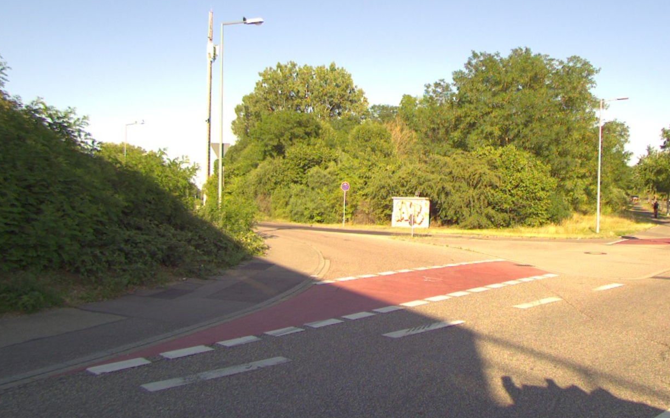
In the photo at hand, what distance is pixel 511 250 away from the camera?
19349 mm

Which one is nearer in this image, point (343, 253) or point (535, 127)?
point (343, 253)

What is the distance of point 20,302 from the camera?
24.3ft

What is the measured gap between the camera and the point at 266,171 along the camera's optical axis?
1854 inches

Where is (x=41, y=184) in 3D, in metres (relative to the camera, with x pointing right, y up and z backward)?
(-4.99, 0.40, -9.54)

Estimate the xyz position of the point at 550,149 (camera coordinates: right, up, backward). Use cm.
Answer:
(1631, 433, -4060)

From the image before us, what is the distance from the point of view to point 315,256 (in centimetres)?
1548

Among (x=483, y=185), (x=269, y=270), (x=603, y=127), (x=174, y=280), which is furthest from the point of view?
(x=603, y=127)

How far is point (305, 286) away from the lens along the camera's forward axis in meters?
10.6

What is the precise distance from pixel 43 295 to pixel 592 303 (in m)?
8.38

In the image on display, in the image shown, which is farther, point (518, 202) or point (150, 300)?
point (518, 202)

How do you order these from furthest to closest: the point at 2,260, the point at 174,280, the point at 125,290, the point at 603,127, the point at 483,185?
the point at 603,127
the point at 483,185
the point at 174,280
the point at 125,290
the point at 2,260

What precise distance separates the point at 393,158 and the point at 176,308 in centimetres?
3849

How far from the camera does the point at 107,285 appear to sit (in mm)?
8899

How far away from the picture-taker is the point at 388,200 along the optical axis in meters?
39.3

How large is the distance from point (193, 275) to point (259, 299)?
255 centimetres

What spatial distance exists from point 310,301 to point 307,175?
3766 centimetres

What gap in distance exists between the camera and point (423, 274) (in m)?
12.2

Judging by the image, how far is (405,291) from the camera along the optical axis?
388 inches

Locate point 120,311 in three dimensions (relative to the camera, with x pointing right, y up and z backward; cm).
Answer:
(-300, -140, -777)

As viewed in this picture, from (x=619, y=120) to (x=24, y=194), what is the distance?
45.9 meters

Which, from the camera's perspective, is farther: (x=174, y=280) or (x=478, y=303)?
(x=174, y=280)

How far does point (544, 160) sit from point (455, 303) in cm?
3240
